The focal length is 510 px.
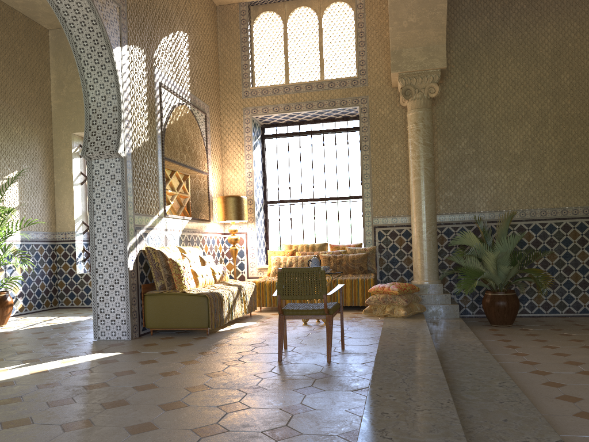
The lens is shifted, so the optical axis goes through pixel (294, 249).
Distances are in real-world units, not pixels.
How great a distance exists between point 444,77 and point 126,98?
761 centimetres

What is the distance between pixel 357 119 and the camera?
13.8 metres

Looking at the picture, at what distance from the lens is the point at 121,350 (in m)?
7.73

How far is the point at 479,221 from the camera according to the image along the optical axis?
12.2 meters

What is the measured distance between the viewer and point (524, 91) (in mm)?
12005

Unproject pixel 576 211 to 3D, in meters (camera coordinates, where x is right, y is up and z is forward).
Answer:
(6.52, 0.88, 11.79)

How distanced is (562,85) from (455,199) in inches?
139

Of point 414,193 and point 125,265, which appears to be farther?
point 414,193

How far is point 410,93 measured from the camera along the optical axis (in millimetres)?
11633

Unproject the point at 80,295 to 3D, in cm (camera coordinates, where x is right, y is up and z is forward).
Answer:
(-607, -131, 1444)

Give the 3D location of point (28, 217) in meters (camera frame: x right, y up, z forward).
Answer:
(-7.06, 0.84, 13.52)

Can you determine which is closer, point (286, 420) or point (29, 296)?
point (286, 420)

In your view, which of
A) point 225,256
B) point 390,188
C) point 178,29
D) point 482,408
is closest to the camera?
point 482,408

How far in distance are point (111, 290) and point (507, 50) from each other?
34.0 ft

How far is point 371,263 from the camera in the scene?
40.1 feet

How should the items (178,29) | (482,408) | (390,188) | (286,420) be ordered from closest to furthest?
1. (286,420)
2. (482,408)
3. (178,29)
4. (390,188)

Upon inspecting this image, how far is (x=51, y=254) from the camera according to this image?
14.3 metres

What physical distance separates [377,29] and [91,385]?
1080 centimetres

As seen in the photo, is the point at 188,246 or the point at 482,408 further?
the point at 188,246

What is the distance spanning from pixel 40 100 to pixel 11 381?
10.6 meters

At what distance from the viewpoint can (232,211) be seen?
1231 centimetres

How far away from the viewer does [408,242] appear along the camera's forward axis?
41.2 feet

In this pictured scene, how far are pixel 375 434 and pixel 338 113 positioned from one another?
10.7m
